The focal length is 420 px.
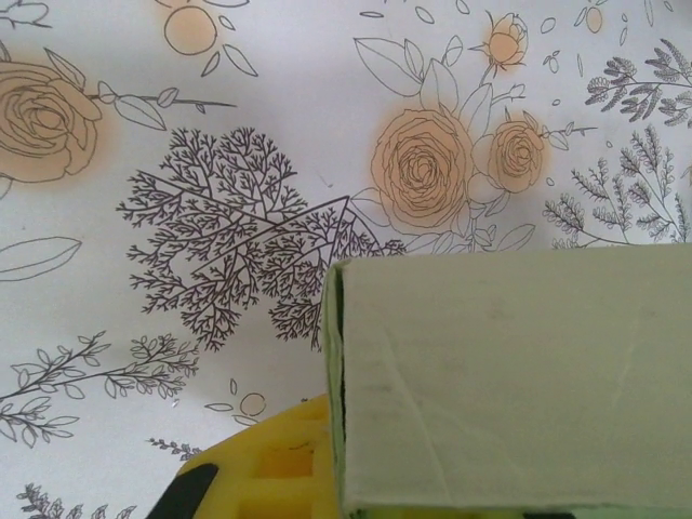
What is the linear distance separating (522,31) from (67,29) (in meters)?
0.14

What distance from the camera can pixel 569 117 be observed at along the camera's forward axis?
16.4cm

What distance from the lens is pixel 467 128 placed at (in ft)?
0.47

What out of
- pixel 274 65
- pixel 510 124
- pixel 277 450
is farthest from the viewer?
pixel 510 124

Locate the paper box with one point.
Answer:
(508, 378)

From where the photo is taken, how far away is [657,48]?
0.596 feet

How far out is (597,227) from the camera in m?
0.18

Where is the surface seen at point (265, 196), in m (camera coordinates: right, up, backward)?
(-0.024, 0.018, -0.118)

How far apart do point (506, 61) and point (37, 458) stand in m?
0.18

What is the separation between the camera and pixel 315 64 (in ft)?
0.39

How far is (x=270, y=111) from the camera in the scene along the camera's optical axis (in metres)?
0.12

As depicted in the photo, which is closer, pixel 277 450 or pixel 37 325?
pixel 277 450

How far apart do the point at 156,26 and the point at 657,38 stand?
201 millimetres

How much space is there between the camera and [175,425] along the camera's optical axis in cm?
11.5

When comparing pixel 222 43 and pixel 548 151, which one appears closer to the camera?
pixel 222 43

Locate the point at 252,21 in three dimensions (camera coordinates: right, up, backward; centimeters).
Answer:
(-2.6, 6.3, -11.0)

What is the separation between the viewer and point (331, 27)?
0.392ft

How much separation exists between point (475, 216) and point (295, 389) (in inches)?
3.36
